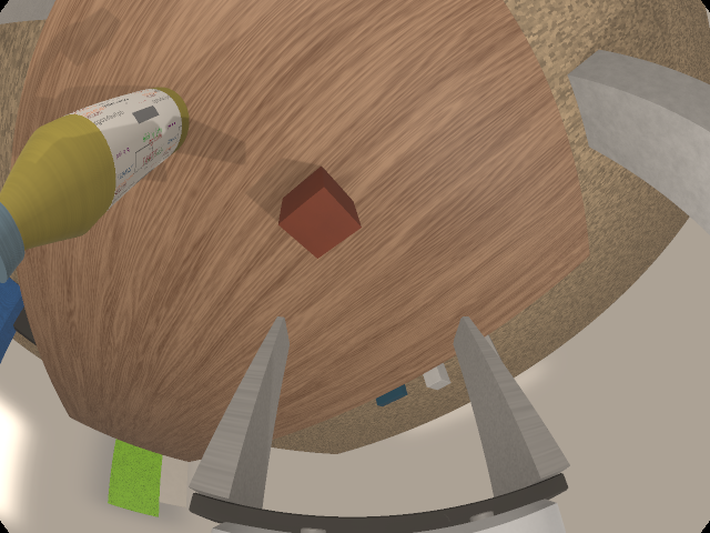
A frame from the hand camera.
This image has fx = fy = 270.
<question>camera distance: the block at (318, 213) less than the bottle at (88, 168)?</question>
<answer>No</answer>
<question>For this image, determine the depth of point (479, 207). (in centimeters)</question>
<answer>25.9 cm or so.</answer>
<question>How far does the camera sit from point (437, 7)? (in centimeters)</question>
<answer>It's 13.1 cm away.</answer>
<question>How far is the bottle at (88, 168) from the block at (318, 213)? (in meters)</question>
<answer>It's about 0.149 m.</answer>
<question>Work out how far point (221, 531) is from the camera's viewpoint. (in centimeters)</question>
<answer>I'd estimate 3.0 cm.</answer>
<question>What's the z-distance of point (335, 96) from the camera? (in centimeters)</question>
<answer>The depth is 17.5 cm.</answer>
